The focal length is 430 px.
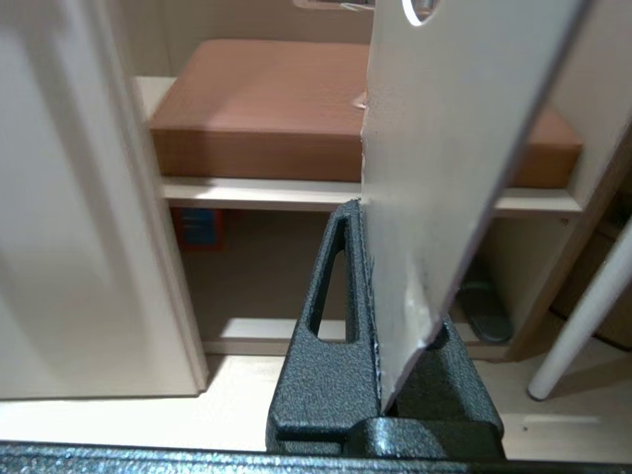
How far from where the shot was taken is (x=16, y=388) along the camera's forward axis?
31.91 inches

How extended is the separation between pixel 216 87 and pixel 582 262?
0.83 metres

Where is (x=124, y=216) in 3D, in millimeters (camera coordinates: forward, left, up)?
(565, 253, 27)

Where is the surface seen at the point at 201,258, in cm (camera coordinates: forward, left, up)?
(104.7, 28.0, -5.2)

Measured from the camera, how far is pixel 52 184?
1.735 feet

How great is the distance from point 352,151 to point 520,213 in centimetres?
28.3

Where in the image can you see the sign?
(446,151)

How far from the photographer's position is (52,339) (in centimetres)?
71.9

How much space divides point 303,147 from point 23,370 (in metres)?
0.65

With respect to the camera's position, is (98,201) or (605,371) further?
(605,371)

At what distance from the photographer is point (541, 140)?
64.3 centimetres

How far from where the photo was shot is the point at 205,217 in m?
1.00

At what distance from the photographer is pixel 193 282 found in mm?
992

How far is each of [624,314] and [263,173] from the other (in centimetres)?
83.4

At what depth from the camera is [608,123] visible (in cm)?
59.5

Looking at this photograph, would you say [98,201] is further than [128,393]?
No

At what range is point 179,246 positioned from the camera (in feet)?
3.44

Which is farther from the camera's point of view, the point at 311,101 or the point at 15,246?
the point at 311,101
